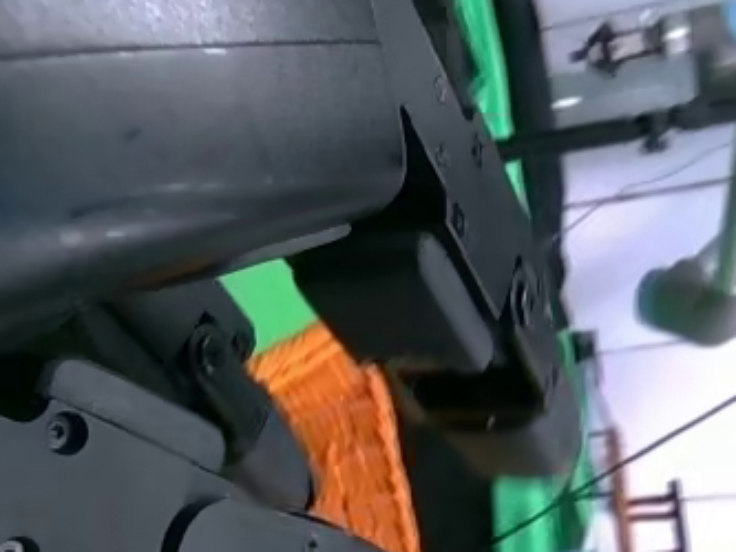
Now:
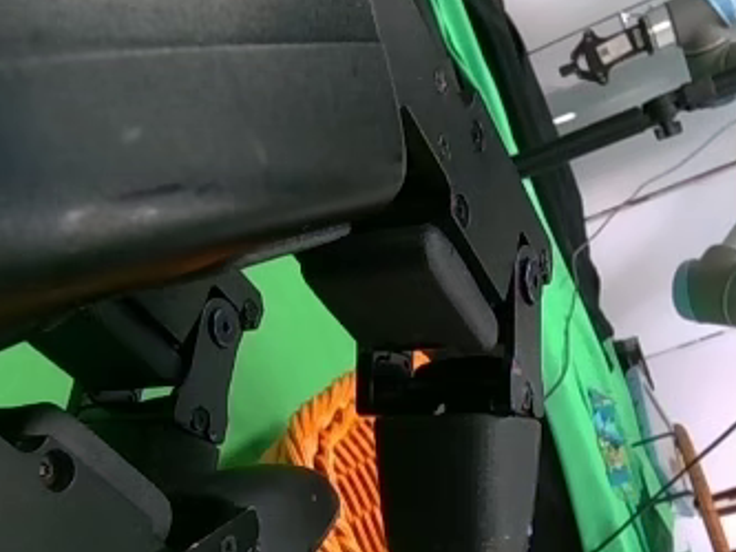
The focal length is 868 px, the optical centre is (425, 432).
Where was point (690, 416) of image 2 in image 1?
[630, 418]
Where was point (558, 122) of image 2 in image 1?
[557, 107]
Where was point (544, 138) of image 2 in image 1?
[540, 123]
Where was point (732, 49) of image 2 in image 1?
out of view
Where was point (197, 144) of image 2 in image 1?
on the gripper
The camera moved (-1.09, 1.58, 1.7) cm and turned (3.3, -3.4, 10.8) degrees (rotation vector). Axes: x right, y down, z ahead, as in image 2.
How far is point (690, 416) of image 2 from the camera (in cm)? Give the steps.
Same point in image 1: (630, 418)
Lens distortion: small
Without the rotation = (630, 418) rotated by (-3.3, 3.4, -10.8) degrees = (683, 424)
Parallax in y = 424 - 416 = 8 px, too small to triangulate
Depth ~ 208.9 cm
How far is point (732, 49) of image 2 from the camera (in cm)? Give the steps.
Same point in image 1: out of view, so can't triangulate
Depth ~ 135.0 cm
